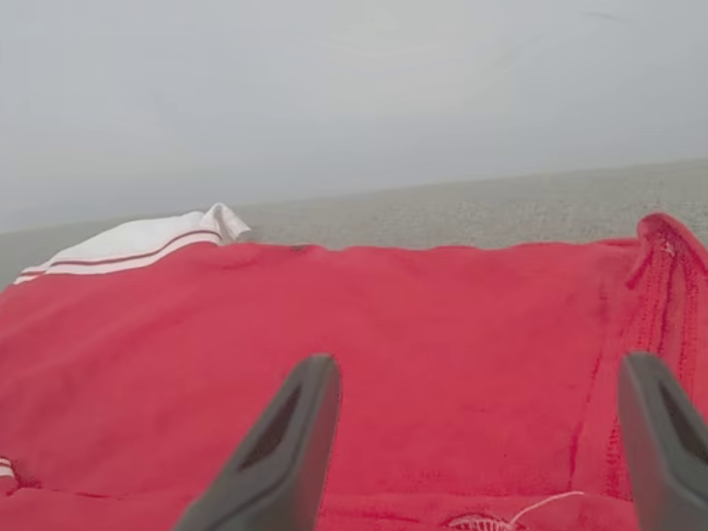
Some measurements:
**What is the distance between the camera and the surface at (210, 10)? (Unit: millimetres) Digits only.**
564

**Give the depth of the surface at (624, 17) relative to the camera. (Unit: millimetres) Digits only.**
454

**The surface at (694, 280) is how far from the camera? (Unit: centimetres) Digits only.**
26.4

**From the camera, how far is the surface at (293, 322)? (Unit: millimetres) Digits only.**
345

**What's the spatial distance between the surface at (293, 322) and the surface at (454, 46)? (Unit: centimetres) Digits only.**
28.0

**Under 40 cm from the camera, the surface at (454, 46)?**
Nope.

